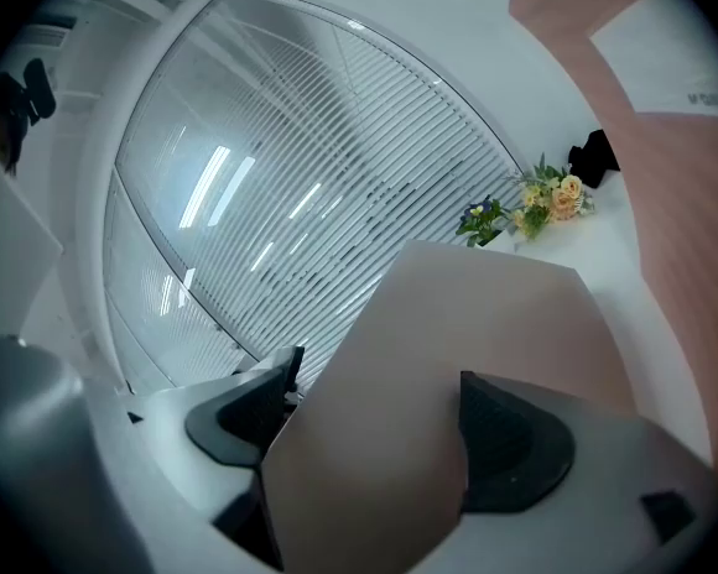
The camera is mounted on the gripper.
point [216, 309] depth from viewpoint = 654 mm
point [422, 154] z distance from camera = 394 mm
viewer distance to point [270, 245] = 532 mm
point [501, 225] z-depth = 326 mm
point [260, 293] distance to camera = 596 mm
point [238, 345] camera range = 659 mm
